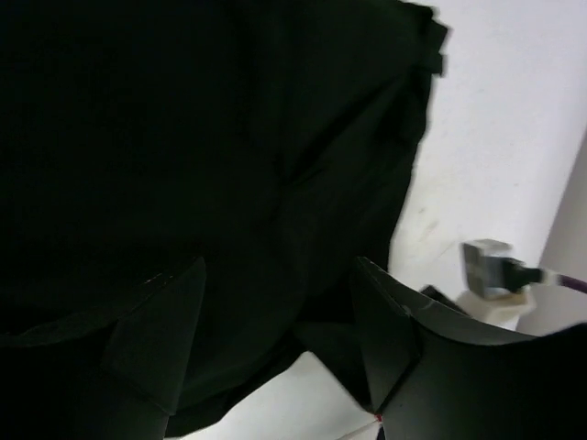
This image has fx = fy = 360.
How much distance separates the camera from pixel (x=264, y=364)?
Approx. 25.8 cm.
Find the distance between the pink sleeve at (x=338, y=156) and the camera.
Not in frame.
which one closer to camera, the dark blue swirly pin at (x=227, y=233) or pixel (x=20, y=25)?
No dark blue swirly pin in this image.
How far off is pixel (x=469, y=185) from whoever took this picture?
Approx. 40.4 cm.
